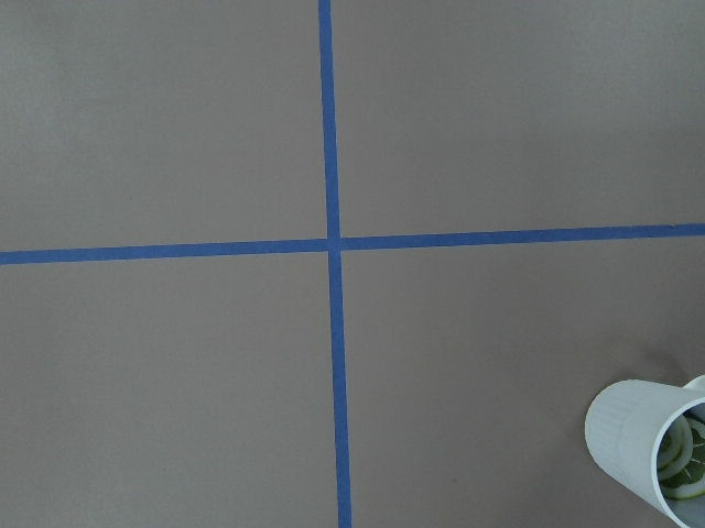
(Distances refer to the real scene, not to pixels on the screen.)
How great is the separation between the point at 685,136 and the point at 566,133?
0.316 feet

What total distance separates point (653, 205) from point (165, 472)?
1.411 ft

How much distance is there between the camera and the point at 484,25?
41.5 cm

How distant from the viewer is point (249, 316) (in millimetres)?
395

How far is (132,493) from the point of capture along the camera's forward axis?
0.38 meters

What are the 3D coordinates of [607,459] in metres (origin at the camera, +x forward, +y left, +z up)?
(0.353, -0.176, -0.133)

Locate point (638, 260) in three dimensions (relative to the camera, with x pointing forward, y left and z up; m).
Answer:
(0.401, -0.223, 0.005)

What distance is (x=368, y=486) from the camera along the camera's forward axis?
0.39m

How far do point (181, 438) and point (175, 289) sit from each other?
0.11 metres

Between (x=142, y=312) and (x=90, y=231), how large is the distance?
0.250 ft

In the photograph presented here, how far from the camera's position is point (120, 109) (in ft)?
1.34

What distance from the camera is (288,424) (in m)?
0.39

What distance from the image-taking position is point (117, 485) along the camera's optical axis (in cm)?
38.3

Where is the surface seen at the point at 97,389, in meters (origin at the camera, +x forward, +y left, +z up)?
(0.389, 0.194, -0.094)

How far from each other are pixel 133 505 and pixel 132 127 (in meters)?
0.29

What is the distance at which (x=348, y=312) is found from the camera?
1.299 feet

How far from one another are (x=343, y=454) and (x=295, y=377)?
0.223 feet

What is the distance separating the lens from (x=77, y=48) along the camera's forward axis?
412 mm
